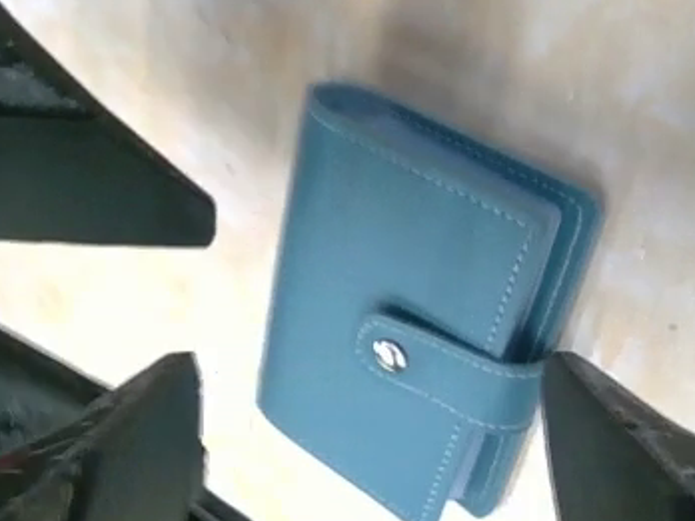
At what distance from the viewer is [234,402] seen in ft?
0.99

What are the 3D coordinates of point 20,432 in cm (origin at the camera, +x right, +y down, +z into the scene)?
(-5.2, 2.7, 14.0)

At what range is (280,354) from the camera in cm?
24.8

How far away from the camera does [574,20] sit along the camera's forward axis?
0.593 feet

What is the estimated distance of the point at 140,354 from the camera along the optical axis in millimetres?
326

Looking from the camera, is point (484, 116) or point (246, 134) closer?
point (484, 116)

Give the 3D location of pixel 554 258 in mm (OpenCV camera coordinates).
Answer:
(47, 0, 192)

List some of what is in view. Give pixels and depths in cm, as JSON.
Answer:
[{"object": "card holder", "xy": [426, 304], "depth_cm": 20.6}]

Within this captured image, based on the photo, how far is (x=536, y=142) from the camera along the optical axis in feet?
0.64

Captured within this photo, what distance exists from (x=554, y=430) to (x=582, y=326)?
0.224 feet

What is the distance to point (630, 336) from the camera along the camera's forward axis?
0.20m

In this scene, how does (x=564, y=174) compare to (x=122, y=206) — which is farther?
(x=122, y=206)

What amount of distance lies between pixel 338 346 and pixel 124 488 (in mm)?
127

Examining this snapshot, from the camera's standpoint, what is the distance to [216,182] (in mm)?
268

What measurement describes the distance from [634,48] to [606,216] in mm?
38

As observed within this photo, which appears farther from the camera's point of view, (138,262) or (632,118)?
(138,262)

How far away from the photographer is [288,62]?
9.20 inches

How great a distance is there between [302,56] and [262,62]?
0.01 metres
